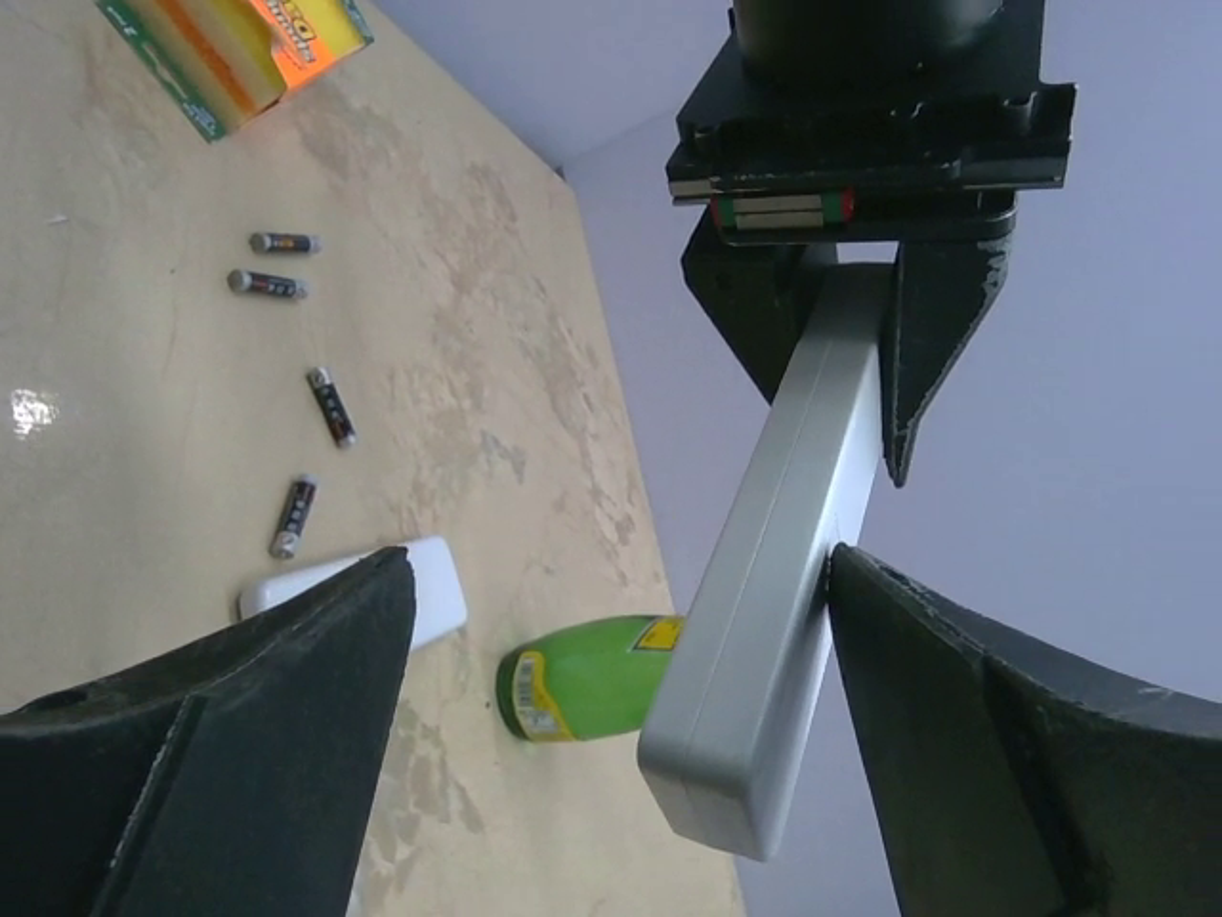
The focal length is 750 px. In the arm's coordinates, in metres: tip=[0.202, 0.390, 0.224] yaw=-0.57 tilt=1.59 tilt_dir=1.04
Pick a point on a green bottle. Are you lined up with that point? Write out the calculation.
Green bottle: at (583, 682)
Where the gripper would land if it went straight down: (619, 560)
Offset right in the picture ≈ 0.228 m, after correcting for the viewing angle (in raw pixels, the point is left of the landing spot)
Offset up in the picture ≈ 0.108 m, after correcting for the viewing angle (in raw pixels, the point is below the landing spot)
Picture right, in the arm's axes = (cos(yaw), sin(yaw)) = (cos(-0.57), sin(-0.57)) = (0.842, -0.540)
Picture up, in the arm's axes = (-sin(yaw), cos(yaw)) = (0.540, 0.842)
Move = offset right × picture right + offset up × picture up = 0.228 × (0.842, -0.540) + 0.108 × (0.540, 0.842) = (0.250, -0.032) m
Goal = tip + move = (0.202, 0.390) + (0.250, -0.032) = (0.452, 0.358) m
Length of the move = √(0.250² + (-0.032)²) = 0.252 m
Lined up (within 0.02 m)? 0.252 ≥ 0.02, so no
